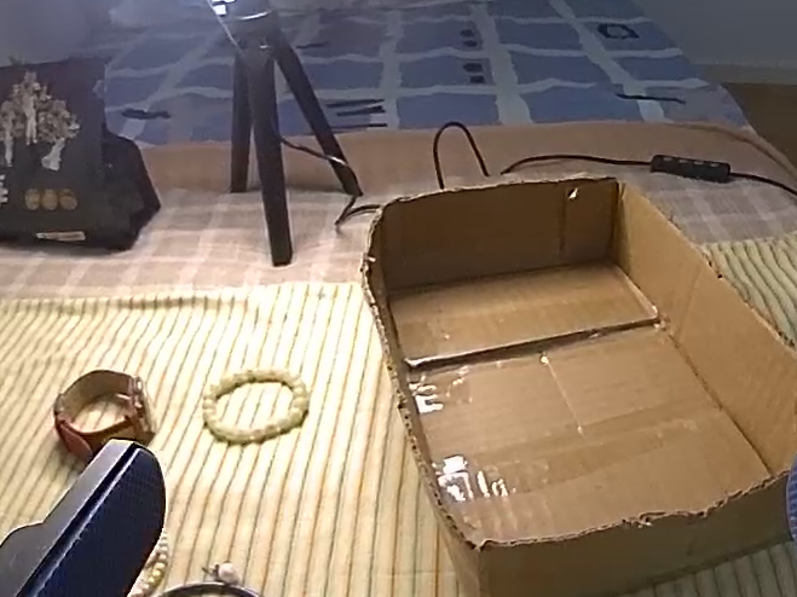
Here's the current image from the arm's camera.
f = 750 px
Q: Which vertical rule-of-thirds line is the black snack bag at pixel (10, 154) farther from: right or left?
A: right
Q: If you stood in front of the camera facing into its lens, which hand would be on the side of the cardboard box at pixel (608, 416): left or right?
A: left
